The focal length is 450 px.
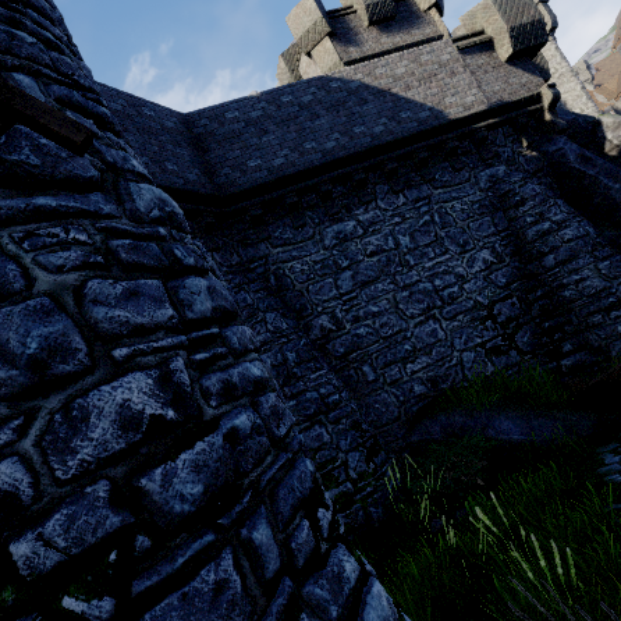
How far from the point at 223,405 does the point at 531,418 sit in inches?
322

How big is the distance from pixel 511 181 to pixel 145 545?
43.8ft

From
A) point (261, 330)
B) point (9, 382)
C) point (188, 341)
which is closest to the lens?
point (9, 382)

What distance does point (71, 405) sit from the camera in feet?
8.04

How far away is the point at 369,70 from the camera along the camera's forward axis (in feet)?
41.7

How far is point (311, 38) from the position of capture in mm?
17932

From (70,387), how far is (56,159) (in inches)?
77.2

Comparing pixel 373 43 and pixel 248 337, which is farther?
pixel 373 43

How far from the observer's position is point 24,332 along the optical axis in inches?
96.1

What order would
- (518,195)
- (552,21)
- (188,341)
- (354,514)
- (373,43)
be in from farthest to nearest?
(552,21), (373,43), (518,195), (354,514), (188,341)

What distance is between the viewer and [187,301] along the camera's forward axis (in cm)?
357

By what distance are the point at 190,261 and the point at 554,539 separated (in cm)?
515

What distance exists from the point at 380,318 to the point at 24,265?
947cm

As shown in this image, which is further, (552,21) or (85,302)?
(552,21)

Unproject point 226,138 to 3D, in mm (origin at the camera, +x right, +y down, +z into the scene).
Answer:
(-2214, -4452, 11319)

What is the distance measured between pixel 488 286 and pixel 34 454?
11.9 m

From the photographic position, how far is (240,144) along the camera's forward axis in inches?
447

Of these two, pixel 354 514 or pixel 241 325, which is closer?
pixel 241 325

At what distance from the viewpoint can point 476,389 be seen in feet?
33.3

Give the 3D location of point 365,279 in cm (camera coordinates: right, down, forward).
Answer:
(137, -83, 1167)

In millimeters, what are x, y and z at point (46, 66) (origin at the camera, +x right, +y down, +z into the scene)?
(-2555, -2363, 4080)

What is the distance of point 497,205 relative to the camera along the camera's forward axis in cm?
1302

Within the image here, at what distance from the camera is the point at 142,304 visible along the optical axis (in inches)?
121
